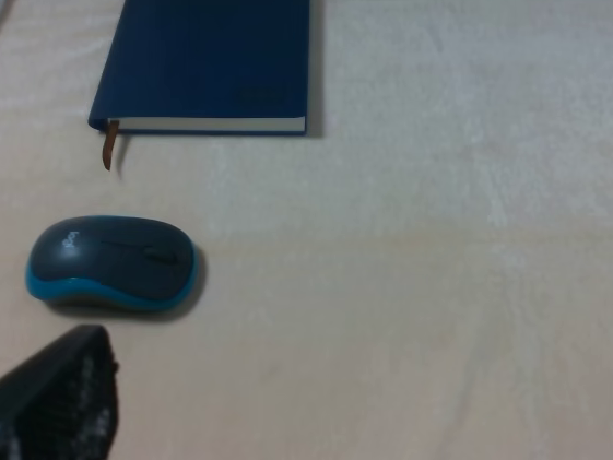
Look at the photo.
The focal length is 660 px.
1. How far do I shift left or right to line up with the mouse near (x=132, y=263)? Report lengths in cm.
12.4 cm left
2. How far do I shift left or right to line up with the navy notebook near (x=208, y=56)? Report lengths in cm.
10.9 cm left
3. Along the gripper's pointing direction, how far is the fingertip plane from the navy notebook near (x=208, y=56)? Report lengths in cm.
42.3 cm
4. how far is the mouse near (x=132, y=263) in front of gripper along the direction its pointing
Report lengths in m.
0.239 m
